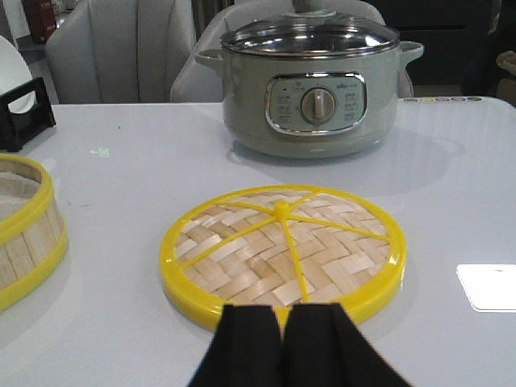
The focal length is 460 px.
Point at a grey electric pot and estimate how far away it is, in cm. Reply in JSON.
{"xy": [311, 77], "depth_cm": 53.5}
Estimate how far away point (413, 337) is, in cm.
33.9
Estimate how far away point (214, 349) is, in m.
0.095
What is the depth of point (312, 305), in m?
0.115
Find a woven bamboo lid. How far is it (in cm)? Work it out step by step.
Pixel: (281, 247)
Opposite edges: (160, 259), (406, 250)
Apparent size = √((406 − 160)² + (259 − 250)²) = 246 px
Physical size ≈ 21.3 cm
Distance from the camera = focal length × physical size / apparent size = 460 × 21.3 / 246 = 39.8 cm
